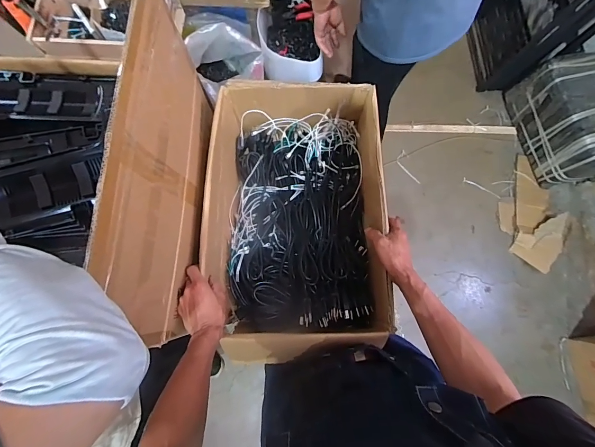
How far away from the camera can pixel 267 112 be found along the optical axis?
840mm

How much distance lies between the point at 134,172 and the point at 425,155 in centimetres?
142.3

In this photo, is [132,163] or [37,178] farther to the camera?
[37,178]

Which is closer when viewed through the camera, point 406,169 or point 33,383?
point 33,383

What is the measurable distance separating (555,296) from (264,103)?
1.605 meters

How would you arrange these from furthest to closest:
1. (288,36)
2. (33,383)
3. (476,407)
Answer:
(288,36)
(476,407)
(33,383)

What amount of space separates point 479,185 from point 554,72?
53.1 centimetres

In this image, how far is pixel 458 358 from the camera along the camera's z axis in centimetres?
50.7

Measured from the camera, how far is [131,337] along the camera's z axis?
1.059 ft

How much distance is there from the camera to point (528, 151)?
1591 mm

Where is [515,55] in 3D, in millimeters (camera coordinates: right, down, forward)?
(1076, -828, 1642)

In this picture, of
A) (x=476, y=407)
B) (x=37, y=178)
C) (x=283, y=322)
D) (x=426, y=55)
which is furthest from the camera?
(x=426, y=55)

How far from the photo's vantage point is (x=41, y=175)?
557 millimetres

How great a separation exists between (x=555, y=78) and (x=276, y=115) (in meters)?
1.300

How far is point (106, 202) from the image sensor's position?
0.390 m

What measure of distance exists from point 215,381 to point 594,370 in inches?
61.82

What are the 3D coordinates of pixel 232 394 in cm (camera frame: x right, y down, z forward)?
(-27.3, 72.0, 140.1)

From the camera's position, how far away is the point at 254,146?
0.896 meters

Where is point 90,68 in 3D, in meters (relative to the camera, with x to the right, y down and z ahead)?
(-0.449, -0.336, 0.724)

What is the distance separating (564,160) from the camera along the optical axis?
1400 millimetres

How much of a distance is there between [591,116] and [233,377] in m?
1.787

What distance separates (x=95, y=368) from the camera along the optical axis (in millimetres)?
280
